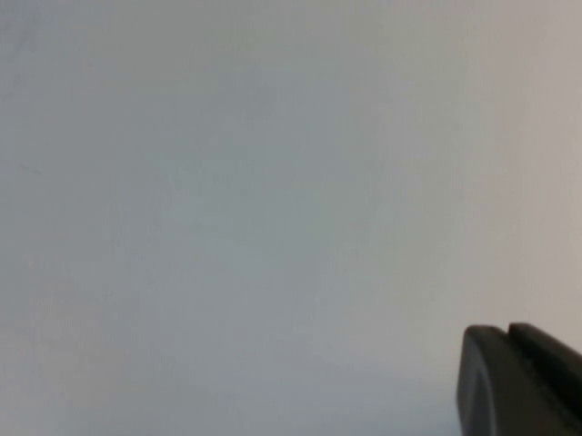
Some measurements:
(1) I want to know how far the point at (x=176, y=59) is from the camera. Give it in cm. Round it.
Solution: 47
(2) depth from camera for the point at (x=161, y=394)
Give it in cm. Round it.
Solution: 49
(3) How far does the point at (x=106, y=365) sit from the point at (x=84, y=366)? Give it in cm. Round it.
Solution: 2
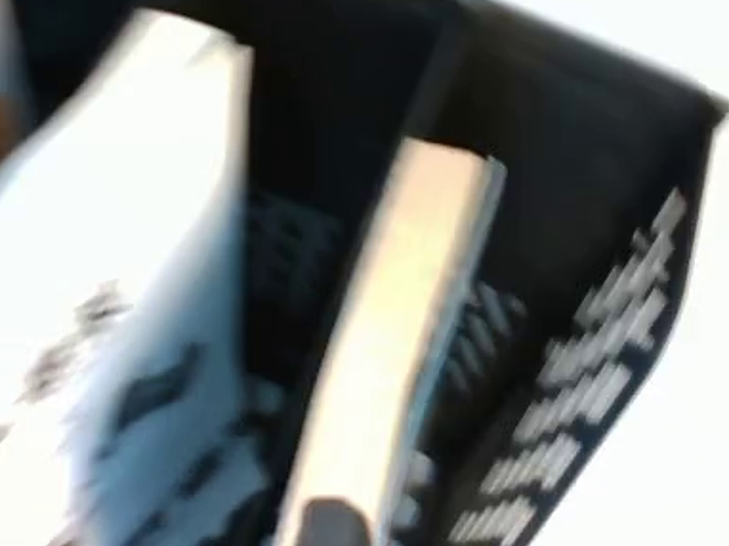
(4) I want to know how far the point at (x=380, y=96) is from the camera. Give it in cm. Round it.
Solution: 38
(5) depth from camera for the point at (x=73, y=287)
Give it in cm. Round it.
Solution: 31
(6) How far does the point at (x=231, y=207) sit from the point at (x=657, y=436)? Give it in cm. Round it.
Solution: 28
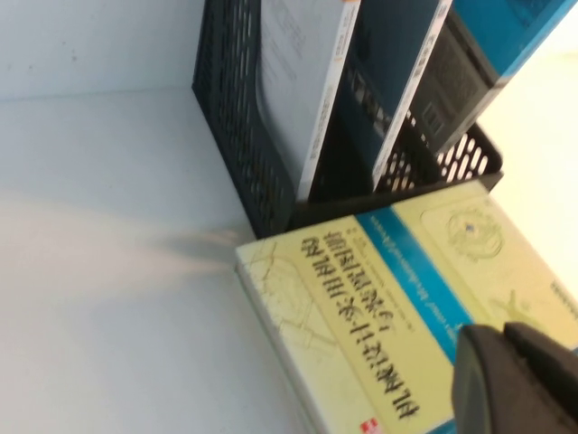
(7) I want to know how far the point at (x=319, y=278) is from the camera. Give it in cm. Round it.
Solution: 42
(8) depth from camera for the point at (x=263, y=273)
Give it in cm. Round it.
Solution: 41
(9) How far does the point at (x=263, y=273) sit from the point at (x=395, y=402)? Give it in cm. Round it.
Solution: 13
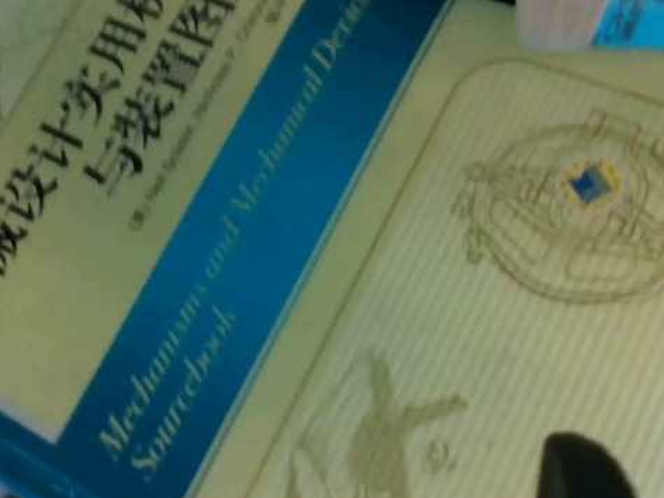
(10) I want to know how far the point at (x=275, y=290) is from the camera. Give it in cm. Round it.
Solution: 25
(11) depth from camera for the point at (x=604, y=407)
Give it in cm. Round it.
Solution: 22
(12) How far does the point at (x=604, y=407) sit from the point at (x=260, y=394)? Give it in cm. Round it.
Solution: 9
